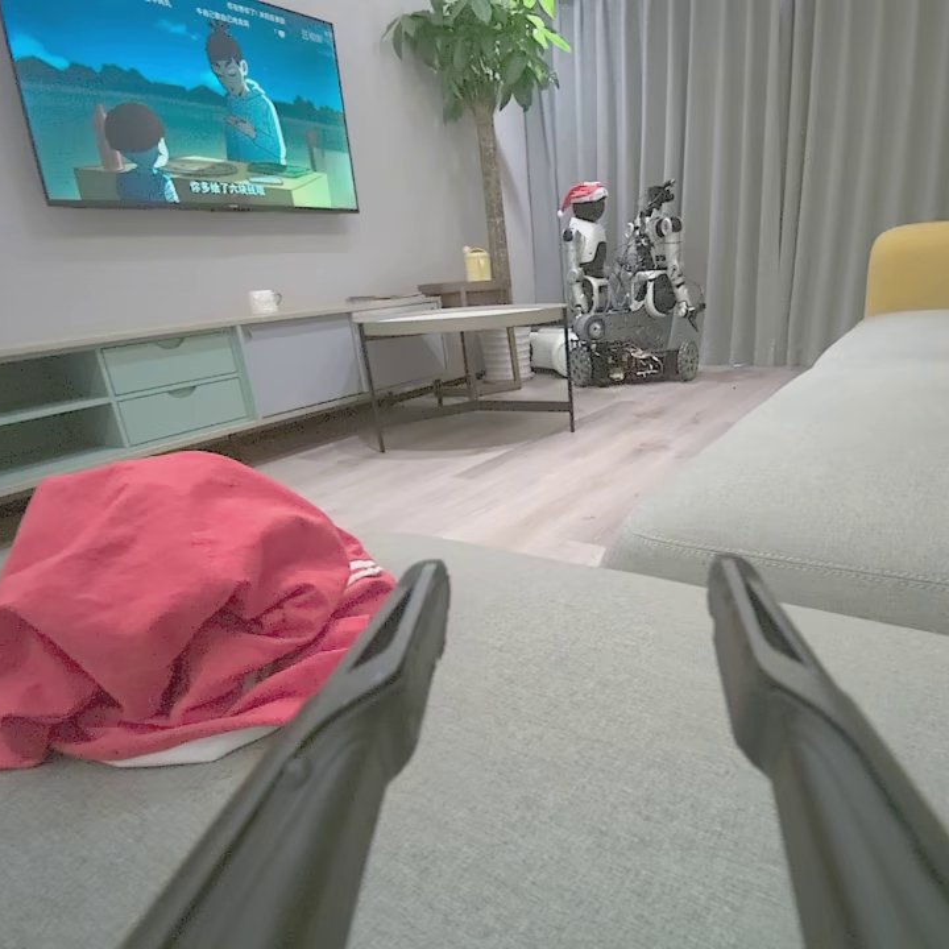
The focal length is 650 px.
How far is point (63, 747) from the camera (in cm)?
31.5
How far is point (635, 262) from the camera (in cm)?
343.6
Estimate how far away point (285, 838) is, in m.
0.063
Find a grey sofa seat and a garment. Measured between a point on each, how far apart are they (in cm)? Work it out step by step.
Grey sofa seat: pixel (941, 496), depth ≈ 60.8 cm
Garment: pixel (249, 107), depth ≈ 228.6 cm
Difference across the image ≈ 210.7 cm
Depth difference = 228.6 - 60.8 = 167.8 cm
Distance = √(difference across the image² + depth difference²) = √(210.7² + 167.8²) = 269.4 cm
